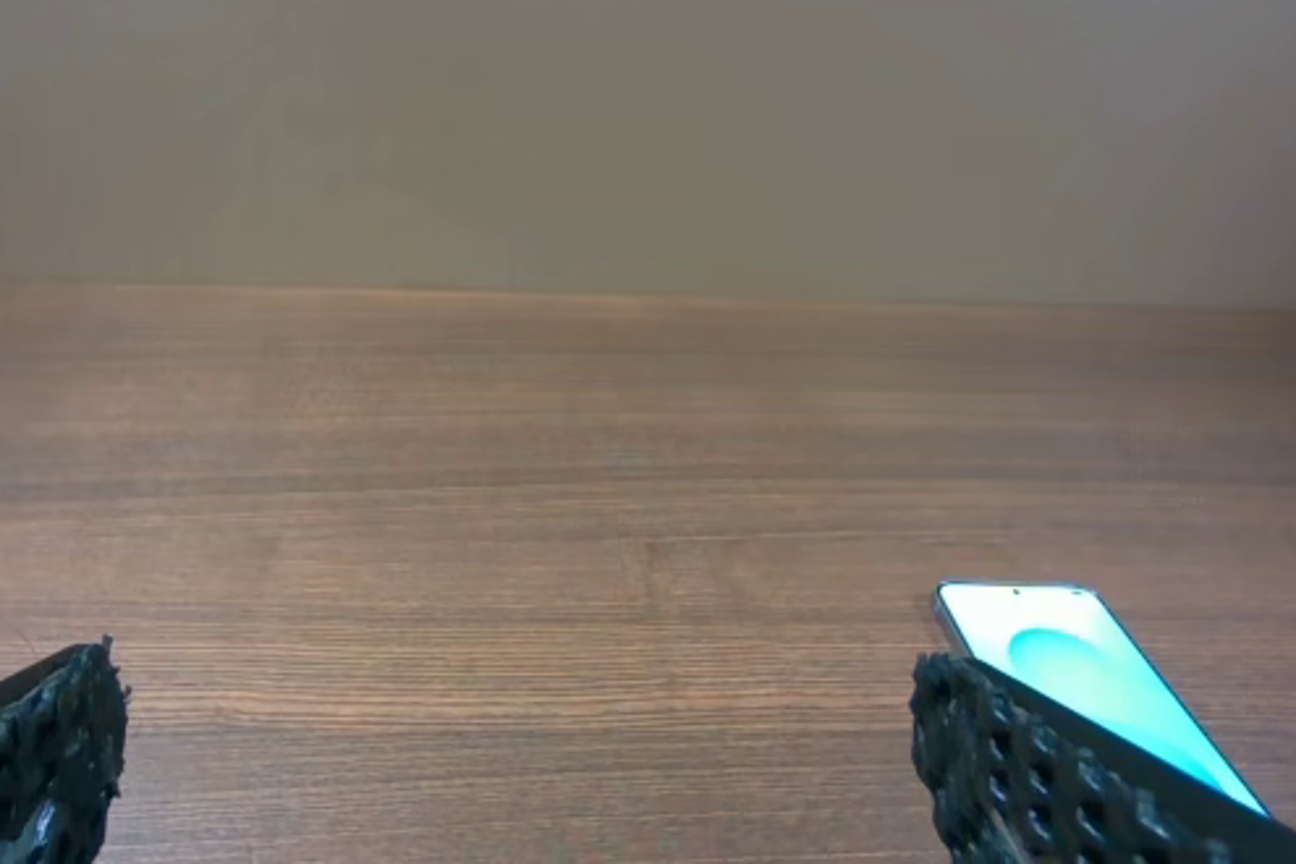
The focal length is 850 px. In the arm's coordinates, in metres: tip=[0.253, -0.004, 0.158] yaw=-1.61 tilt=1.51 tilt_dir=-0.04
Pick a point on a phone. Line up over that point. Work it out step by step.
Phone: pixel (1043, 632)
Going straight down, the gripper lands: below the image
Offset right in the image ≈ 0.213 m
Offset up in the image ≈ 0.184 m
Image right, in the arm's axes = (cos(yaw), sin(yaw)) = (cos(-1.61), sin(-1.61)) = (-0.039, -0.999)
Image up, in the arm's axes = (-sin(yaw), cos(yaw)) = (0.999, -0.039)
Move = offset right × image right + offset up × image up = 0.213 × (-0.039, -0.999) + 0.184 × (0.999, -0.039) = (0.176, -0.220) m
Goal = tip + move = (0.253, -0.004) + (0.176, -0.220) = (0.429, -0.224) m
Length of the move = √(0.176² + (-0.220)²) = 0.282 m
Lined up before the move (within 0.02 m)? 0.282 ≥ 0.02, so no
